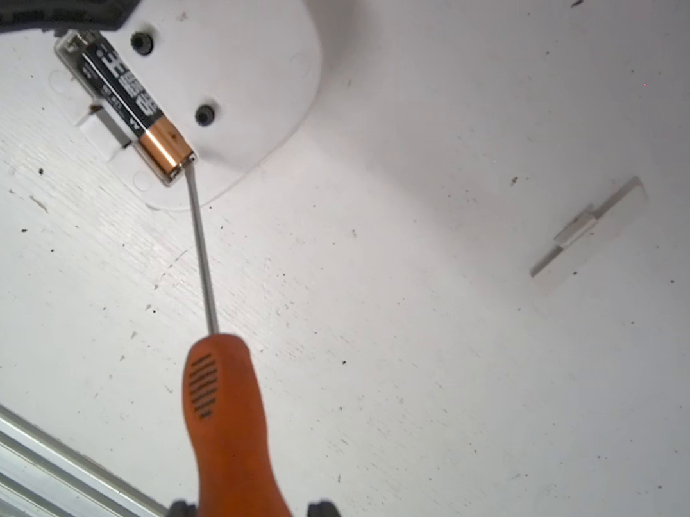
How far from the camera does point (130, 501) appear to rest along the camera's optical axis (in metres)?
0.25

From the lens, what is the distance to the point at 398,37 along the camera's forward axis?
191 millimetres

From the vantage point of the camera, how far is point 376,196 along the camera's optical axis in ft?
0.69

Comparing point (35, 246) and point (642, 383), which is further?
point (642, 383)

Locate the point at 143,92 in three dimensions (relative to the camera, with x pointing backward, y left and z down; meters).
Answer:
(-0.144, 0.072, -0.056)

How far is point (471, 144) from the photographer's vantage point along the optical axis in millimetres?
212

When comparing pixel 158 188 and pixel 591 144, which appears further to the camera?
pixel 591 144

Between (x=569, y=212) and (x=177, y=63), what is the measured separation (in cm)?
18.6

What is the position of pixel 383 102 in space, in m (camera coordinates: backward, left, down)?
(-0.198, -0.014, -0.062)

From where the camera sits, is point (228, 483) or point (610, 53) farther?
point (610, 53)

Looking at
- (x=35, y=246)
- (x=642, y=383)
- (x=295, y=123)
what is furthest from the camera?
(x=642, y=383)

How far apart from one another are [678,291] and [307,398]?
191 mm

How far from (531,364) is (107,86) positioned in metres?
0.24

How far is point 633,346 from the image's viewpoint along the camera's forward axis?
0.27 meters

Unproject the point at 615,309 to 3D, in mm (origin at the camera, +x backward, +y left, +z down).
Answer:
(-256, -131, 25)

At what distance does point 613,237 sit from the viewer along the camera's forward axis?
241 millimetres

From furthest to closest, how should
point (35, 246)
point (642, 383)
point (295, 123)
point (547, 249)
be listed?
point (642, 383) > point (547, 249) > point (35, 246) > point (295, 123)

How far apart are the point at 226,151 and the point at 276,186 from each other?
0.155ft

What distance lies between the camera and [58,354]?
20.8 cm

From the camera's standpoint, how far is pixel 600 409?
27.8cm

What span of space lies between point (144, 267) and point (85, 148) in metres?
0.06

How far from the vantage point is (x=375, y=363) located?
0.24m

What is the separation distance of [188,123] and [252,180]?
0.170ft
